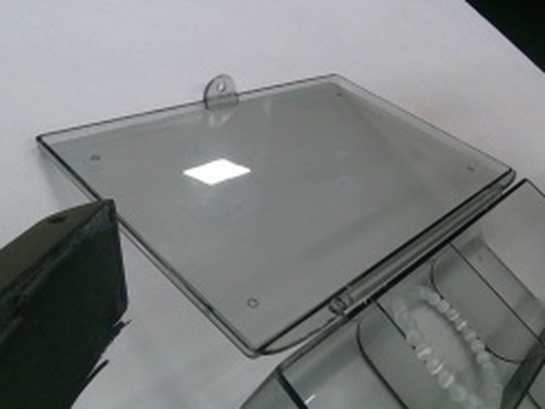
the surface at (456, 34) depth = 17.7 in.
more distant of the surface at (135, 327) / the surface at (436, 72) = The surface at (436, 72).
which nearer the surface at (206, 360) vs the surface at (126, 144) = The surface at (206, 360).
distance from camera to the surface at (43, 135) = 7.7 in.
the surface at (302, 226) camera depth = 8.6 in.
the surface at (135, 327)–the surface at (43, 135) distance = 3.4 in.
